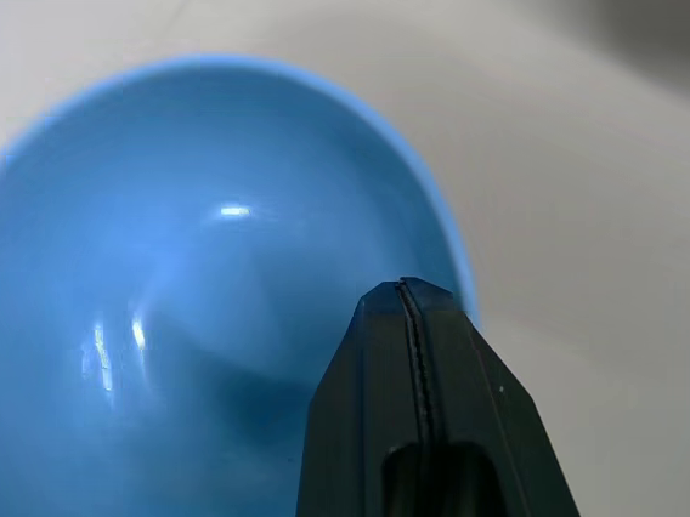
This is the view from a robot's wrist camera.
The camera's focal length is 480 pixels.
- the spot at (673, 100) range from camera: 14.0 centimetres
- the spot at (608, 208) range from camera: 14.2 centimetres
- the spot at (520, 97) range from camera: 15.6 centimetres
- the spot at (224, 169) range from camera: 13.8 centimetres
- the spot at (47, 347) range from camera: 14.1 centimetres
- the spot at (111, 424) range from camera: 14.2 centimetres
